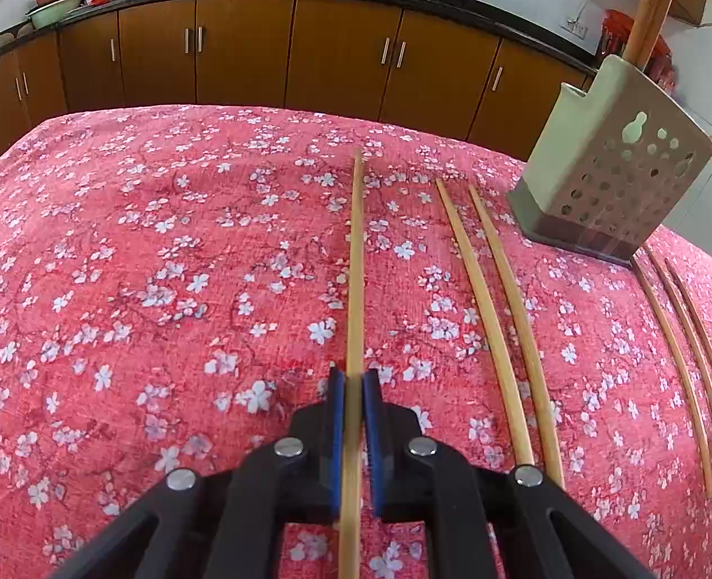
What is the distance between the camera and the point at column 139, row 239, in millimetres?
roughly 145 millimetres

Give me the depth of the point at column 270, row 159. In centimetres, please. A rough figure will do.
roughly 20 centimetres

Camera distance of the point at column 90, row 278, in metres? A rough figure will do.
roughly 0.12 metres

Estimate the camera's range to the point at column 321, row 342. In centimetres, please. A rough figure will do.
roughly 13 centimetres

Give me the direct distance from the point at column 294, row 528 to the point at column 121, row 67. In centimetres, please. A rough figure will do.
roughly 156 centimetres

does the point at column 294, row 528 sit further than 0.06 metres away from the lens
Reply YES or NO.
YES

